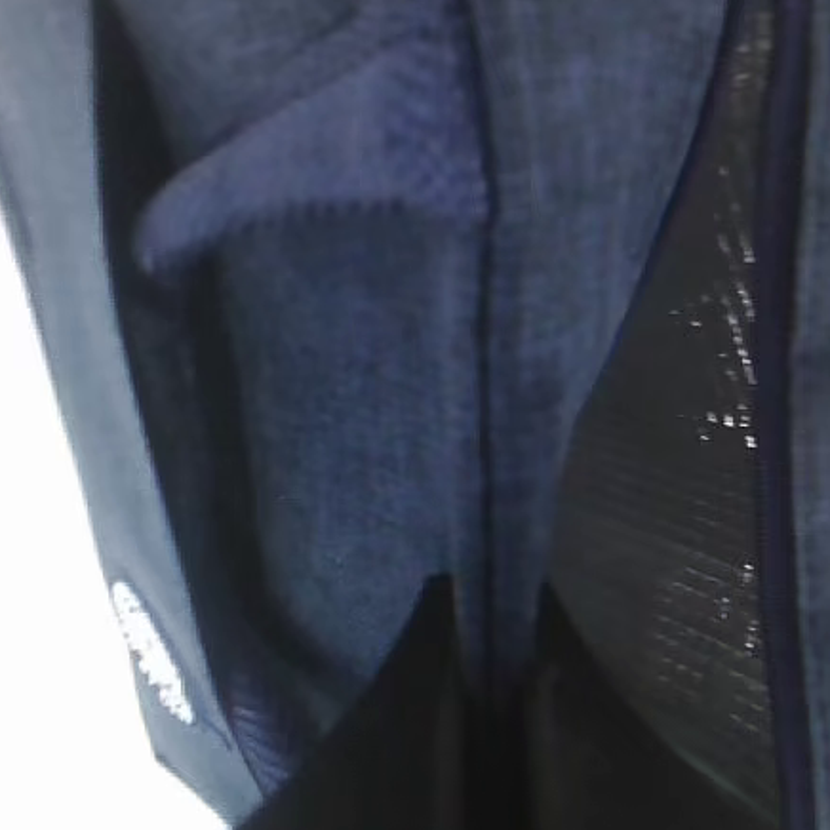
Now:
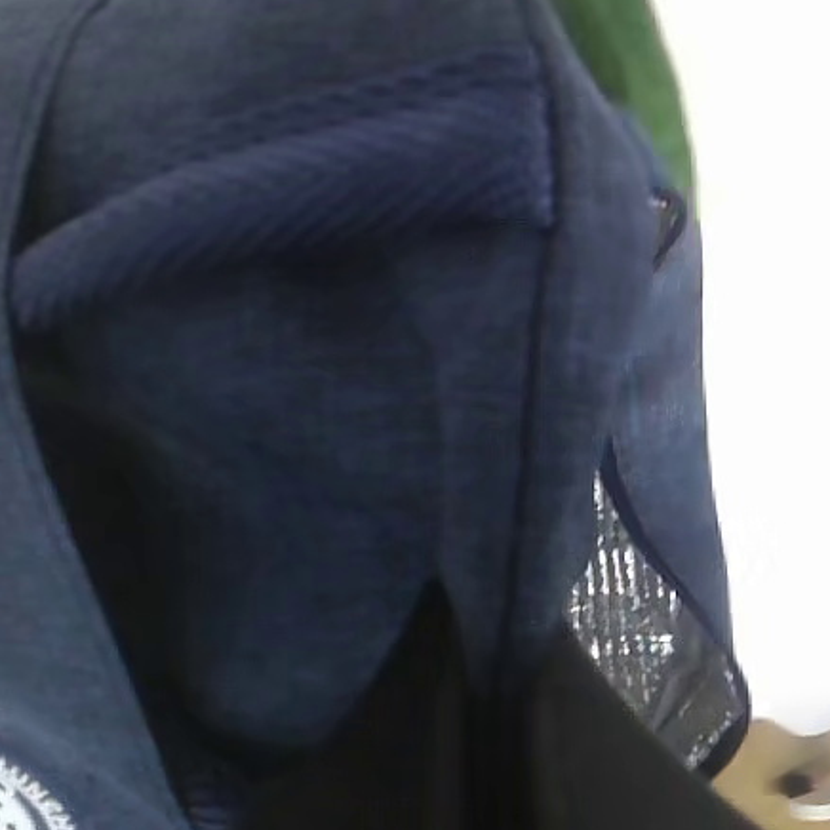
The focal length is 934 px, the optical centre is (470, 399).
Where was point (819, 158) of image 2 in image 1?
out of view
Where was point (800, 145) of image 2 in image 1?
out of view
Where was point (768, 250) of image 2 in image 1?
out of view
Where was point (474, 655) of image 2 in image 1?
on the gripper
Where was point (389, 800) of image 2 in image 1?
on the gripper
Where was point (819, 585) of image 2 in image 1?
out of view
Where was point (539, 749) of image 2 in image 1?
on the gripper
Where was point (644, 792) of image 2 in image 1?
on the gripper
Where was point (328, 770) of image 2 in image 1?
on the gripper
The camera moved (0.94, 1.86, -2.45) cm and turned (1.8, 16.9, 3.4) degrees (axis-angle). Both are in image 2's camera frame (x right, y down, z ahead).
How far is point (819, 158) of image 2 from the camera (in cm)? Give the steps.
Match in image 1: out of view, so can't triangulate
Depth ≈ 48.8 cm
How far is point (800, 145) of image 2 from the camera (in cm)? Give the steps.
Match in image 1: out of view, so can't triangulate
Depth ≈ 48.1 cm
